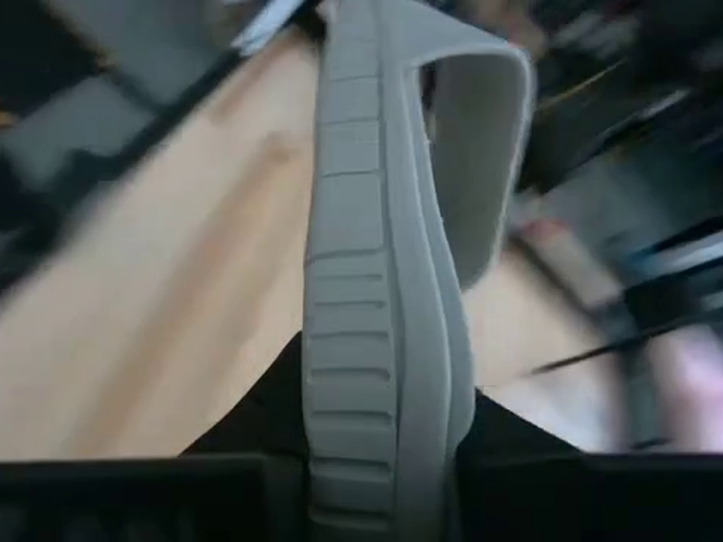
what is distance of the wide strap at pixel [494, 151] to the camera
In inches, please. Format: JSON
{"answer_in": 5.6}

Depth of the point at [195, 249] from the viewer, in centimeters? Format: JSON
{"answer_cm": 35.3}

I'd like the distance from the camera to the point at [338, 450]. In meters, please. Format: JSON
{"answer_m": 0.064}

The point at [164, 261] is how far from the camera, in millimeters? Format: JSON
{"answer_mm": 330}

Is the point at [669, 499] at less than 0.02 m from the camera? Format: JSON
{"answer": false}

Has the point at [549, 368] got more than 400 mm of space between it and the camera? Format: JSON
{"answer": true}

